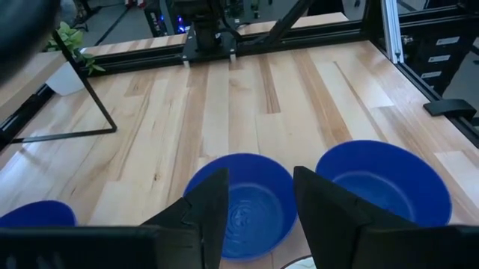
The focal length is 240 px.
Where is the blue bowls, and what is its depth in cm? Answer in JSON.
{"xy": [247, 198], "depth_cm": 29.7}
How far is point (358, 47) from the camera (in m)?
0.525
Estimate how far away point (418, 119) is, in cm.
35.4
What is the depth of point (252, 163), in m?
0.290
